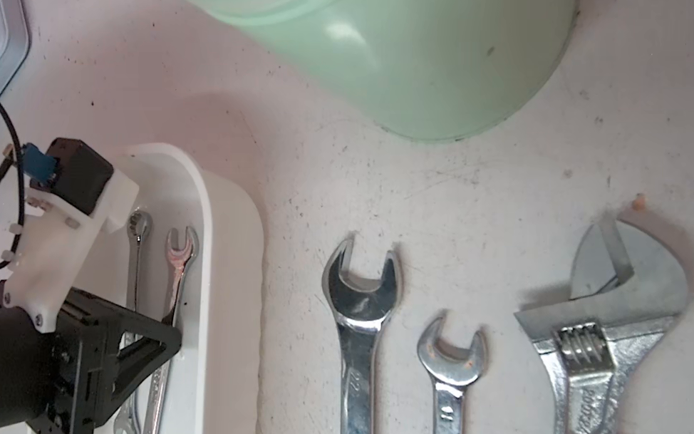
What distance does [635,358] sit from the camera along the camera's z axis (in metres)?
0.20

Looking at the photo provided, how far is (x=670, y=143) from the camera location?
0.706 ft

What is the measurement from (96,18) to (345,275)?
1.078 feet

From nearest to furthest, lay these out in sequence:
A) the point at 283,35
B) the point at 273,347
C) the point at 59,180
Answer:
the point at 283,35, the point at 59,180, the point at 273,347

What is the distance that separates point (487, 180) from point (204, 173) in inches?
5.52

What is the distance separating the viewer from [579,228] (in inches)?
8.82

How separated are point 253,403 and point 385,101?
0.581 ft

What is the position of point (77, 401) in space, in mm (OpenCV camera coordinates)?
(-135, 86, 214)

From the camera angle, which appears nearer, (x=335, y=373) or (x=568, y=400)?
(x=568, y=400)

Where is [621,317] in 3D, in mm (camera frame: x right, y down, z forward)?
(102, 37, 206)

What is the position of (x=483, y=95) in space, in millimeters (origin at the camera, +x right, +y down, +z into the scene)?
(51, -45, 208)

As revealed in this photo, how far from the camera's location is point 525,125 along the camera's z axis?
0.24 m

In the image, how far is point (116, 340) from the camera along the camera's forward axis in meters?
0.23

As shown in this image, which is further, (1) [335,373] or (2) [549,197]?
(1) [335,373]

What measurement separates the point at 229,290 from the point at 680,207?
0.645 ft

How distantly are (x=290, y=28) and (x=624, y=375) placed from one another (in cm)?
17.5

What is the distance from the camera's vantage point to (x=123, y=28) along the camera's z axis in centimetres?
38.4

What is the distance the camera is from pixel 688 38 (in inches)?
8.55

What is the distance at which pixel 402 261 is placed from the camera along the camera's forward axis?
0.838 ft

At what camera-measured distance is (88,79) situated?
1.317ft

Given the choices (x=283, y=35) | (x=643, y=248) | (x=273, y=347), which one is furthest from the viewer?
(x=273, y=347)

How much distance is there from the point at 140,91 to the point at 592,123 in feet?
1.00

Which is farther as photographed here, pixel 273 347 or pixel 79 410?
pixel 273 347
